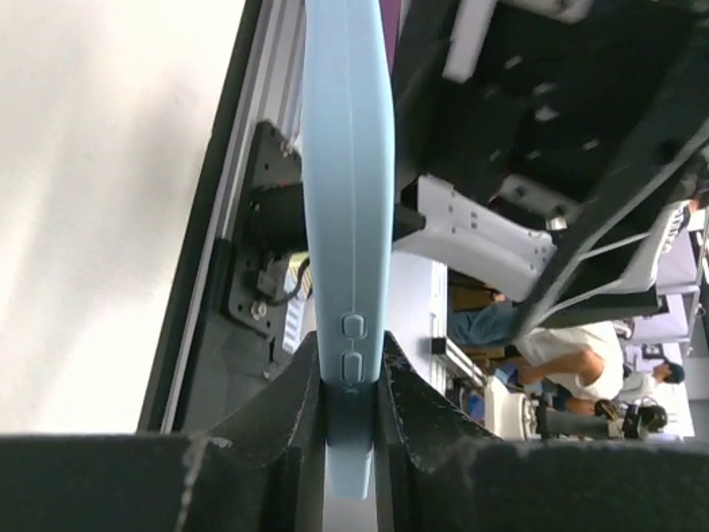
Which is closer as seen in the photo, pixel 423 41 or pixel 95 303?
pixel 423 41

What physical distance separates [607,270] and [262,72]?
0.406 meters

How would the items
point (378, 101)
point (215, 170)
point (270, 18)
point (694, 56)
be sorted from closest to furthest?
point (378, 101) < point (694, 56) < point (215, 170) < point (270, 18)

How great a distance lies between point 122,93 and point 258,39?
0.671 feet

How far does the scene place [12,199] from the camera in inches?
11.22

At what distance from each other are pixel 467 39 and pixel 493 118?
0.114ft

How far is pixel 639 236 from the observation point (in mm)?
215

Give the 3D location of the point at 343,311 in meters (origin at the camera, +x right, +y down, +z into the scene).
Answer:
(-0.002, 0.008, 0.091)

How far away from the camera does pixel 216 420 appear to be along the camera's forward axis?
15.61 inches

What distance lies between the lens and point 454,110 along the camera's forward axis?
242mm

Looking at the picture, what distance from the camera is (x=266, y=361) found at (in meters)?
0.459

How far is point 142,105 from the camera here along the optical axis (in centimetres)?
37.9

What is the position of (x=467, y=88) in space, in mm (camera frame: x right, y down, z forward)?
(50, -78, 234)

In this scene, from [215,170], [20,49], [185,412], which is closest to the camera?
[20,49]

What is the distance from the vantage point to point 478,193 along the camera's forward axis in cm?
25.3

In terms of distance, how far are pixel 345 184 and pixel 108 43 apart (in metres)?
0.356

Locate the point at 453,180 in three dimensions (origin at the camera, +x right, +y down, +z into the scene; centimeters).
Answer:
(4.8, -4.1, 25.8)

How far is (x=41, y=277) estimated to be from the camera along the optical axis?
293mm

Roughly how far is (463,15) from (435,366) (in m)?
0.721

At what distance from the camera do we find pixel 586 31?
0.650 feet

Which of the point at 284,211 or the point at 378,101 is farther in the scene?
the point at 284,211

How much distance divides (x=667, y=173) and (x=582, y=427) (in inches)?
35.77

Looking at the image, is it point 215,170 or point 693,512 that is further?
point 215,170
